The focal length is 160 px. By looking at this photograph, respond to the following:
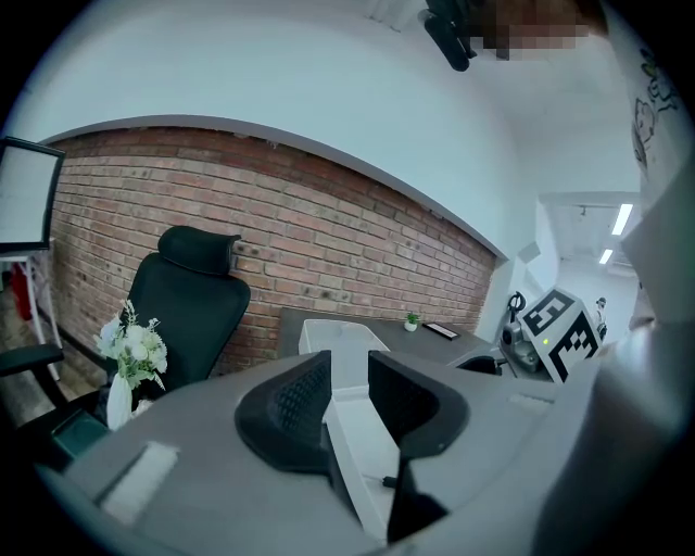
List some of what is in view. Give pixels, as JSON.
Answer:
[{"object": "tray wall", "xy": [353, 440]}]

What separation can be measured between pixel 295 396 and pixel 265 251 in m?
0.66

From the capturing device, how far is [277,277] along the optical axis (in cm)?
65.9

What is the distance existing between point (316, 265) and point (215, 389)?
2.190 feet

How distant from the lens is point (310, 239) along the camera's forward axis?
68.0 cm

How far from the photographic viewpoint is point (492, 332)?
3.863 ft

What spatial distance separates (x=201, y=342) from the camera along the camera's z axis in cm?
33.4

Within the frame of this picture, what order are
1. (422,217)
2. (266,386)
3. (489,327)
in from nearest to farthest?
(266,386) → (422,217) → (489,327)

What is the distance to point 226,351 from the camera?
24.42 inches

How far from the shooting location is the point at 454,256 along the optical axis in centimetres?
101.4

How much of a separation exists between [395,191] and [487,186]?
2.426ft

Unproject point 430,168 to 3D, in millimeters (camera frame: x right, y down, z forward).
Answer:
(396, -512, 671)

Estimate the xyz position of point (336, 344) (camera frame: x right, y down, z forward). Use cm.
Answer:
(-2.9, 15.9, 34.8)

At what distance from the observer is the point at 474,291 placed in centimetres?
118.7

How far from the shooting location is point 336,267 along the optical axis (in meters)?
0.74

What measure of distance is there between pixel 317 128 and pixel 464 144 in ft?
2.95

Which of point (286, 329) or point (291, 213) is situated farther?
point (291, 213)

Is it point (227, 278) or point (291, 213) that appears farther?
point (291, 213)
